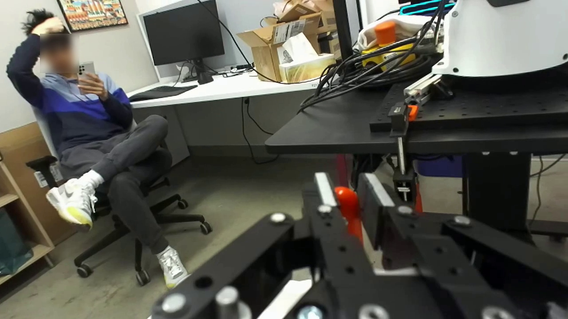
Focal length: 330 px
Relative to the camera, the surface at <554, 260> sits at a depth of 4 inches.
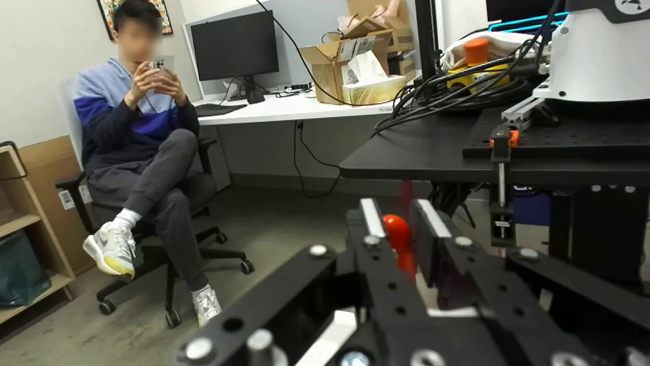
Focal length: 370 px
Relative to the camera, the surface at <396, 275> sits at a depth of 4 inches.
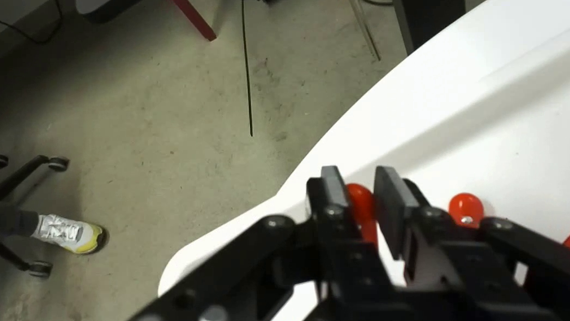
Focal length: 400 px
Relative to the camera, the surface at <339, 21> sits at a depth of 49 inches.
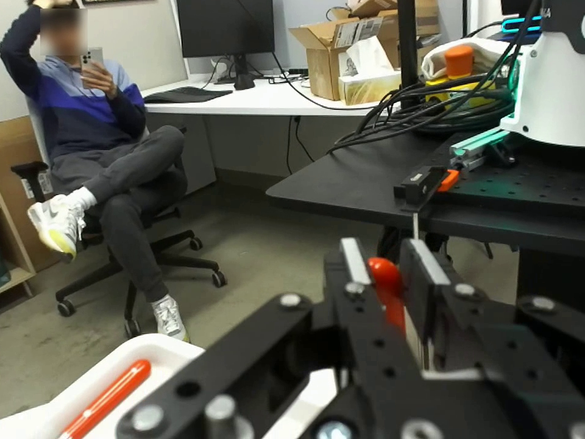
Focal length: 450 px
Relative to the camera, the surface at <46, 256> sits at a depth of 83 inches.
